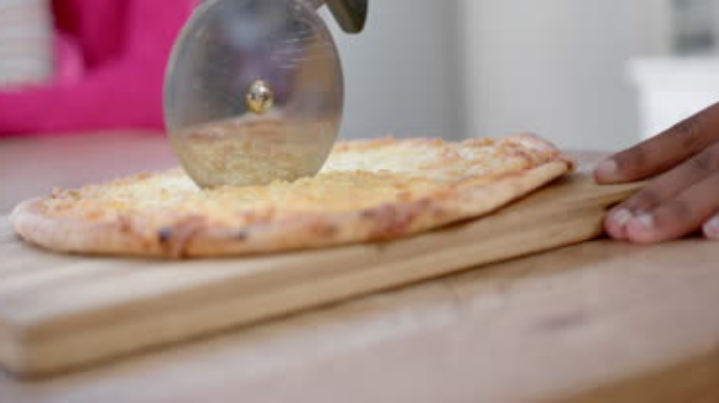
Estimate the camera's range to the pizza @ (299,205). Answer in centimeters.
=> 71.2 cm
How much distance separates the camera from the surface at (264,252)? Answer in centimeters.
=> 66.8 cm
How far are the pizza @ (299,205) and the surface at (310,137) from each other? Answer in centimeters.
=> 11.1 cm
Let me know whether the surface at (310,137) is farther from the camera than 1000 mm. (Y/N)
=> N
